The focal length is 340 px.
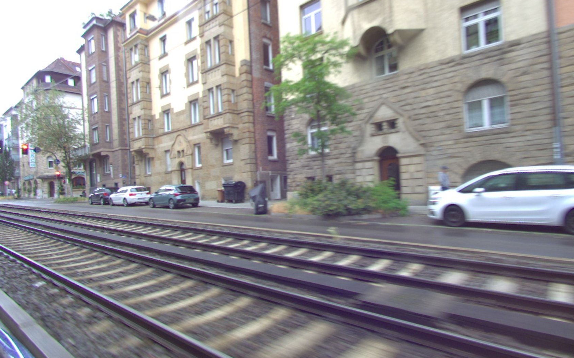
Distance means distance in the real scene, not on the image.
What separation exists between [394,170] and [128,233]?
1363 cm

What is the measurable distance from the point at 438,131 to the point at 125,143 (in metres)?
32.0

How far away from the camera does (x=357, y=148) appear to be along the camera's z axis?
17181 mm

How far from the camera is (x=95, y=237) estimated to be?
9.86 m

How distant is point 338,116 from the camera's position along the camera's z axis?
583 inches

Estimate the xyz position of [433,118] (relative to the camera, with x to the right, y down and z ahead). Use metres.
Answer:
(6.40, -2.57, 14.90)

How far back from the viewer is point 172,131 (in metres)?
28.9

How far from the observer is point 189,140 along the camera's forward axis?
2741cm

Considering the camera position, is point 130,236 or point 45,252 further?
point 130,236

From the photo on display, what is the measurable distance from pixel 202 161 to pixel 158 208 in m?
5.42

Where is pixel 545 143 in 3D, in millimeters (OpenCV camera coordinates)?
(9365, -1255, 12326)

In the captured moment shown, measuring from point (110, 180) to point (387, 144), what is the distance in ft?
107

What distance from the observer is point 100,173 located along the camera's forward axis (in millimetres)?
39378

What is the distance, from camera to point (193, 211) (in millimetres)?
19017

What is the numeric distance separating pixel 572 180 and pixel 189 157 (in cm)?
2408

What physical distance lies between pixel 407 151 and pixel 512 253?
730cm

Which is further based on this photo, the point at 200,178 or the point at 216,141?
the point at 200,178

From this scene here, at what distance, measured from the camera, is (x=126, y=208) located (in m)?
23.9

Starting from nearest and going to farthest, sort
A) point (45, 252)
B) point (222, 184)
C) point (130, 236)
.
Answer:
point (45, 252) → point (130, 236) → point (222, 184)

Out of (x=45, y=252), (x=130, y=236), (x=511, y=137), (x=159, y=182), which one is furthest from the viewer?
(x=159, y=182)

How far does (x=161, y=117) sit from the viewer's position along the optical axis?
30.2m

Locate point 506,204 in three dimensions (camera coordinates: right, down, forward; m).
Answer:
(5.87, 0.67, 9.08)

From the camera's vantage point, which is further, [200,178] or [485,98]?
[200,178]
